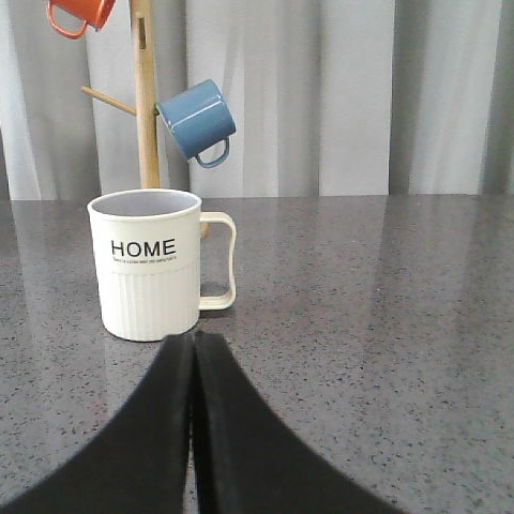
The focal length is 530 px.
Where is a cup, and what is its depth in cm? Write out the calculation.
Pixel: (198, 120)
Edges: (176, 139), (230, 112)
Size in the image = √((230 - 176)² + (139 - 112)²) = 60 px
True size ≈ 6.5 cm
Distance = focal length · true size / size in the image = 530 · 6.5 / 60 = 57.4 cm
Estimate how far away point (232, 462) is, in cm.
6.7
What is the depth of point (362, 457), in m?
0.275
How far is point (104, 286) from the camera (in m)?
0.384
